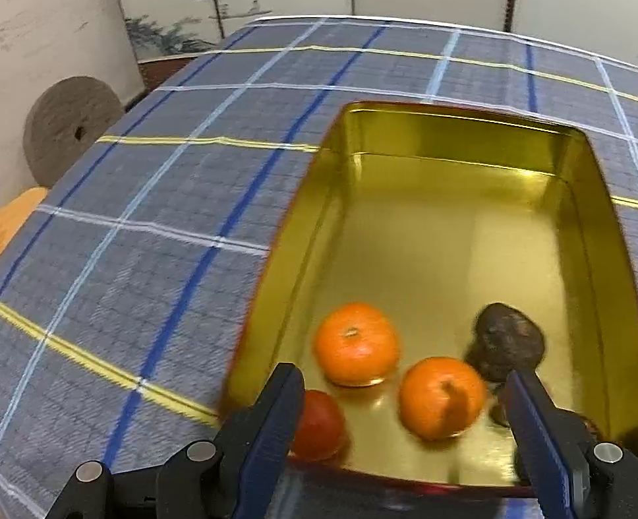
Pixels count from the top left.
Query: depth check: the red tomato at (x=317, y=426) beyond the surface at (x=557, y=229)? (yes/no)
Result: No
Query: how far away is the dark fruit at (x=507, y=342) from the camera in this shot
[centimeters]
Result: 16.2 cm
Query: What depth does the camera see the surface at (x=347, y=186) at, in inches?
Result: 11.2 in
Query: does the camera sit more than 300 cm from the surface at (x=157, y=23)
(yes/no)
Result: No
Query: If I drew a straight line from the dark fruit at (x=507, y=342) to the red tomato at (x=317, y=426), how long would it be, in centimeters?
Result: 9.1 cm
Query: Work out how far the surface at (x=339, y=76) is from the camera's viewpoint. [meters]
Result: 0.411 m
